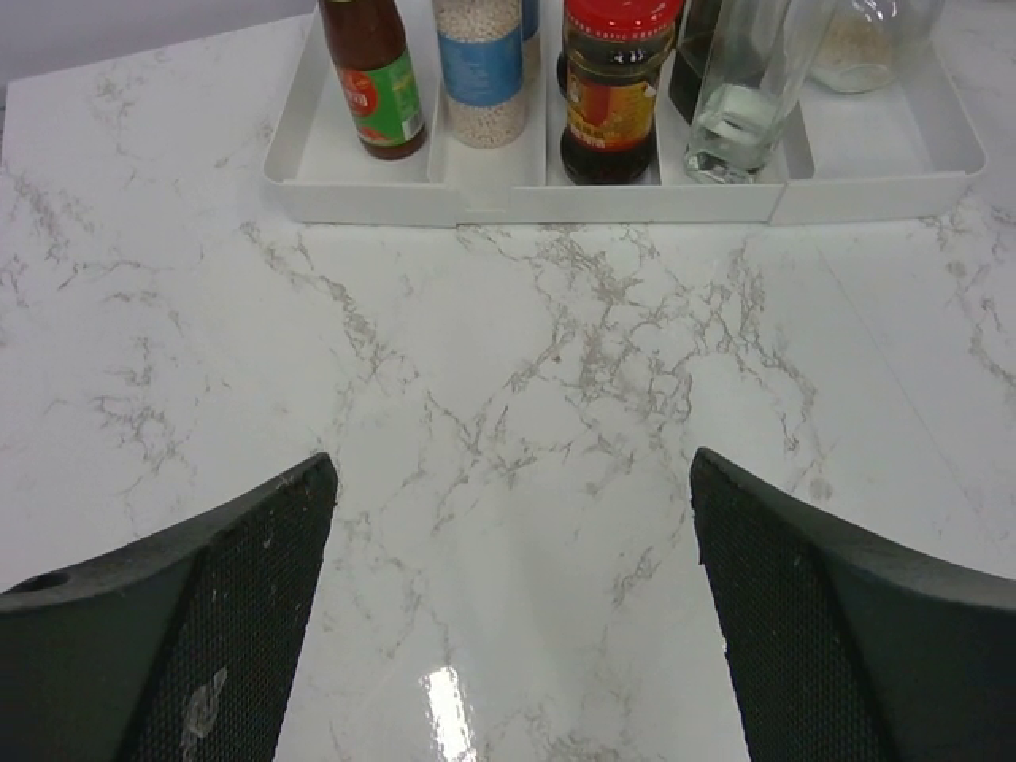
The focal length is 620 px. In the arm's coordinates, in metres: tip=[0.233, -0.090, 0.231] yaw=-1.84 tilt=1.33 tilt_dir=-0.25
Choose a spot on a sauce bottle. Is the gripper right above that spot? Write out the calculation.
Sauce bottle: pixel (365, 32)
Going straight down, the gripper lands at: (536, 588)
Offset right in the image ≈ -0.099 m
Offset up in the image ≈ 0.319 m
Image right, in the arm's axes = (cos(yaw), sin(yaw)) = (cos(-1.84), sin(-1.84)) = (-0.266, -0.964)
Image up, in the arm's axes = (-sin(yaw), cos(yaw)) = (0.964, -0.266)
Move = offset right × image right + offset up × image up = -0.099 × (-0.266, -0.964) + 0.319 × (0.964, -0.266) = (0.334, 0.011) m
New position = tip + move = (0.233, -0.090) + (0.334, 0.011) = (0.567, -0.079) m
Distance to move = √(0.334² + 0.011²) = 0.334 m
Lined up (within 0.02 m)? 0.334 ≥ 0.02, so no
